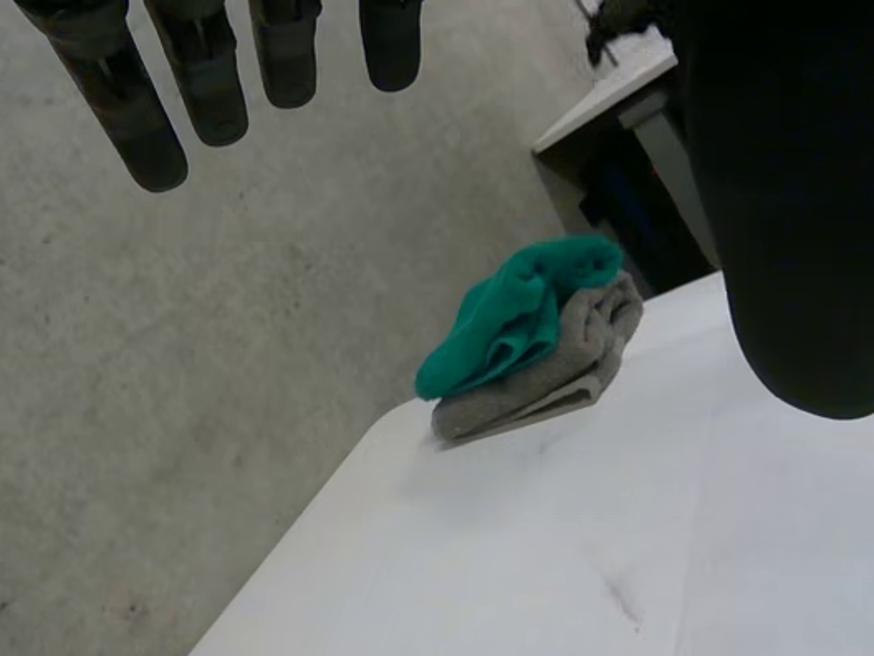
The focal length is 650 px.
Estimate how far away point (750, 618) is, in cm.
30.7
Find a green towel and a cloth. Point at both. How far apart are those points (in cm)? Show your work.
Green towel: pixel (505, 327), depth ~ 59.0 cm
Cloth: pixel (601, 317), depth ~ 62.9 cm
Offset across the image ~ 9.9 cm
Depth offset = 62.9 - 59.0 = 3.9 cm
Total distance = sqrt(offset across the image**2 + depth offset**2) = sqrt(9.9**2 + 3.9**2) = 10.6 cm
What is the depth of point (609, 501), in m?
0.449
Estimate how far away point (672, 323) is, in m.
0.622
